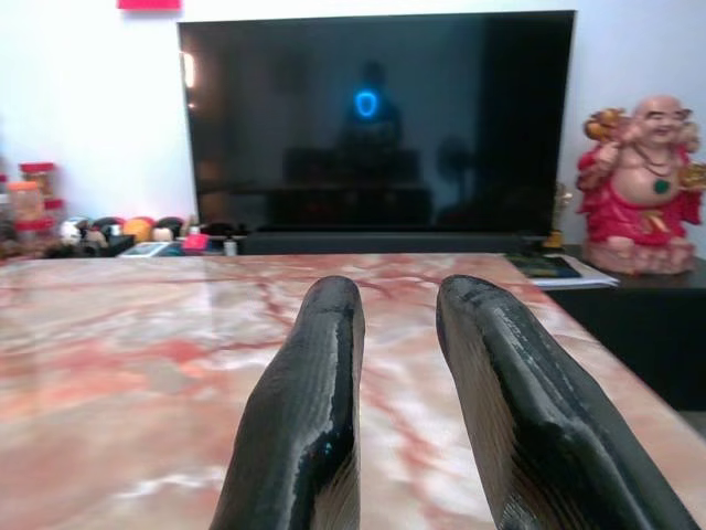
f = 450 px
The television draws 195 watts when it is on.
How far from the red laughing-Buddha statue at pixel <645, 183> is the point at <3, 213>? [millimeters] A rough figure will do. Number only.
1828
distance from camera to the red laughing-Buddha statue at pixel <645, 183>? [millimeters] A rough figure will do. Number only.
1123
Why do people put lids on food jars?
Lids help keep food fresh and keep out dust and insects.
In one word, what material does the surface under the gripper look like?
Marble
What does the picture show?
Two dark gripper fingers reach over a pink and cream marbled surface, with a large television, a laughing Buddha statue and some small items in the background.
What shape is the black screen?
A wide rectangle
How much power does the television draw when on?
It draws 195 watts.
Find how much deeper the point at <237, 360> is than the point at <376, 456> in this image. [millimeters] A rough figure will do. Number only.
127
